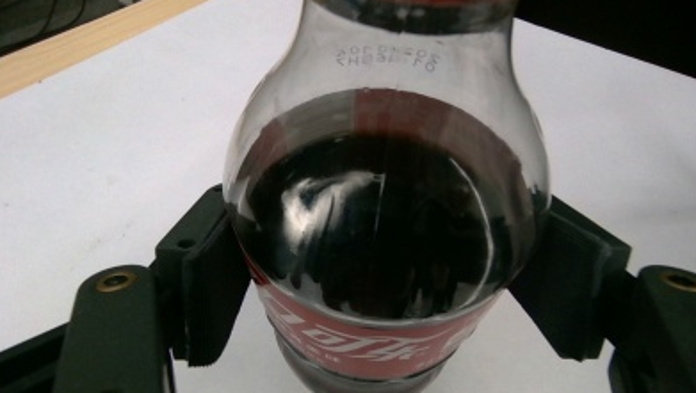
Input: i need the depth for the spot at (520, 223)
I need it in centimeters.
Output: 7 cm
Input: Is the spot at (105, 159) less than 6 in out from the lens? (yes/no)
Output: no
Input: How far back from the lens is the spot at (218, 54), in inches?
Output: 14 in
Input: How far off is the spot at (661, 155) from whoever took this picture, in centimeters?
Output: 30 cm
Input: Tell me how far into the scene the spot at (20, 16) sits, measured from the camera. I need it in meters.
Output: 1.36 m
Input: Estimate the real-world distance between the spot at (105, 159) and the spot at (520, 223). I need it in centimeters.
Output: 29 cm
